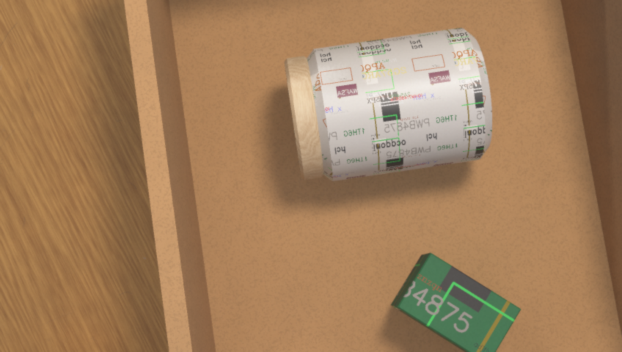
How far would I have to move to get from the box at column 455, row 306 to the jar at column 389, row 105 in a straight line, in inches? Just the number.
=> 5.2
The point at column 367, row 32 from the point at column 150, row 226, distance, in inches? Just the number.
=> 8.0
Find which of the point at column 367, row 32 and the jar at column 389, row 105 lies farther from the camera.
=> point at column 367, row 32
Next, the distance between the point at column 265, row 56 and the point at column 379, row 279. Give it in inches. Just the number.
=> 6.9
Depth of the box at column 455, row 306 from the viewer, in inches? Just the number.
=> 23.3
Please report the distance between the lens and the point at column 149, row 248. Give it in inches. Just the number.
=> 25.8
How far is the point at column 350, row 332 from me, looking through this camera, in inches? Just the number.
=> 25.3
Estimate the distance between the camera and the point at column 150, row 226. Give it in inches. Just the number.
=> 25.8
